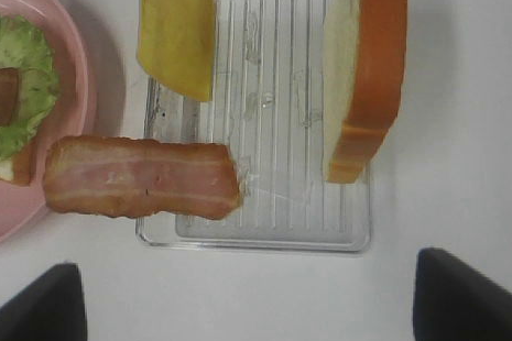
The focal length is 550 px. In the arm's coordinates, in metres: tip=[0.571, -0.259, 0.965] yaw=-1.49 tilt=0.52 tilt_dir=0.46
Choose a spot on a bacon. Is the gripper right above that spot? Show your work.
Bacon: at (142, 177)
Where the gripper would land: (308, 243)
Error right in the picture ≈ -0.088 m
Error up in the picture ≈ 0.038 m
Picture right, in the arm's axes = (cos(yaw), sin(yaw)) = (cos(-1.49), sin(-1.49)) = (0.081, -0.997)
Picture up, in the arm's axes = (-sin(yaw), cos(yaw)) = (0.997, 0.081)
Move = error right * picture right + error up * picture up = -0.088 * (0.081, -0.997) + 0.038 * (0.997, 0.081) = (0.031, 0.091) m
New position = tip + move = (0.571, -0.259) + (0.031, 0.091) = (0.602, -0.168) m
Length of the move = sqrt(0.031^2 + 0.091^2) = 0.096 m
Lined up (within 0.02 m)? 0.096 >= 0.02, so no
